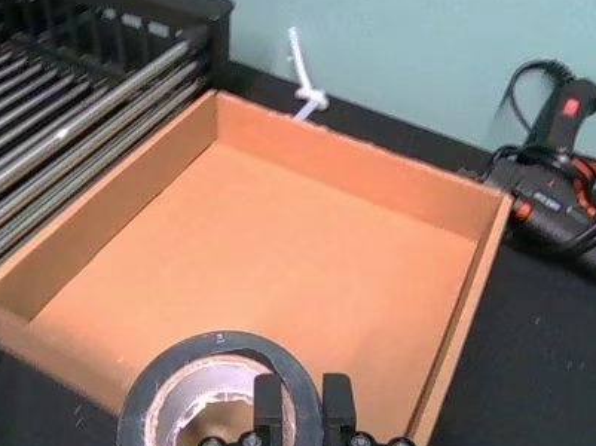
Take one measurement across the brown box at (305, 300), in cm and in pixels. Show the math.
Actual span ~ 20.1 cm
Edge pixels: (61, 215), (460, 354)
Span in pixels = sqrt((460 - 61)**2 + (354 - 215)**2) = 423 px
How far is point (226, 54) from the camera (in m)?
0.386
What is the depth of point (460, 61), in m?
0.407
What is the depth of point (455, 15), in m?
0.390
